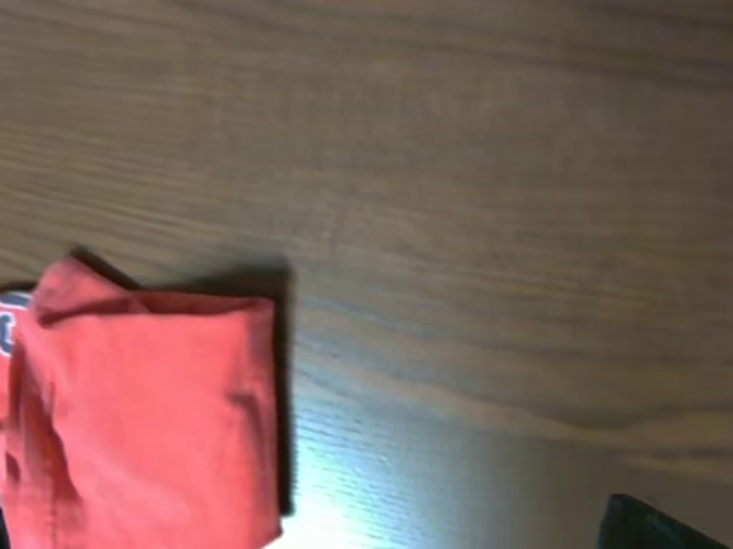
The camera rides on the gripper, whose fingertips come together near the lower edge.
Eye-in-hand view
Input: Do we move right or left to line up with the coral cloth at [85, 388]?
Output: left
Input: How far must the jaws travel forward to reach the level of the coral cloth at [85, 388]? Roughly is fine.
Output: ~0.24m
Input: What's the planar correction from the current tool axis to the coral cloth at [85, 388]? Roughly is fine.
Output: left: 0.13m and down: 0.11m
